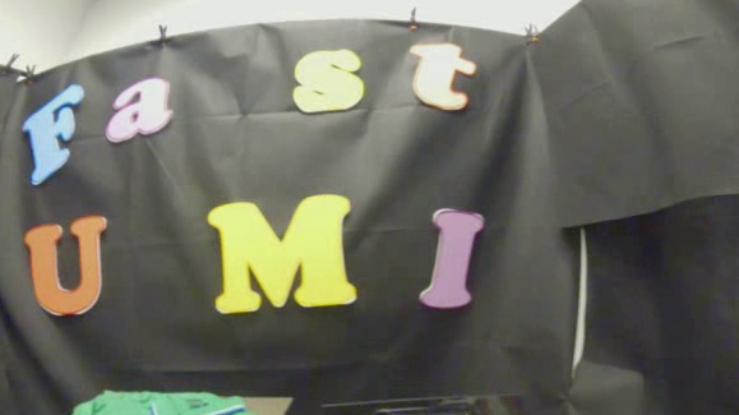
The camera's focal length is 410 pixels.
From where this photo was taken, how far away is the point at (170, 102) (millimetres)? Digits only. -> 1061
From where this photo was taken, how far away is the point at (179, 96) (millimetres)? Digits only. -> 1067
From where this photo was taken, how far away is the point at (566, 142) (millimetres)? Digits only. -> 1034
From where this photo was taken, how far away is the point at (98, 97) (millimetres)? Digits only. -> 1041
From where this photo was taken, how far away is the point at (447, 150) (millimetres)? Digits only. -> 1122
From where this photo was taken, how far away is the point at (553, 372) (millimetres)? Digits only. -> 929
